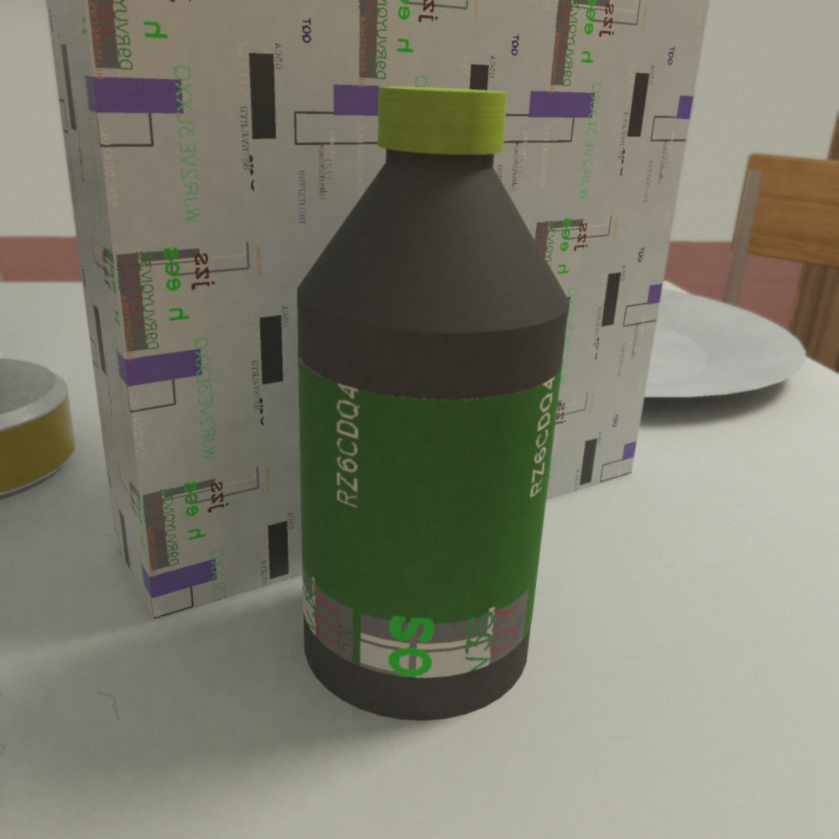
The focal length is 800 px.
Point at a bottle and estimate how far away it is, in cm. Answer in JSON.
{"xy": [426, 420], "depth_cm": 18.3}
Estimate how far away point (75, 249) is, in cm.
434.6
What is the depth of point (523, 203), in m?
0.272
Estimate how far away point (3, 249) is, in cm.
427.5
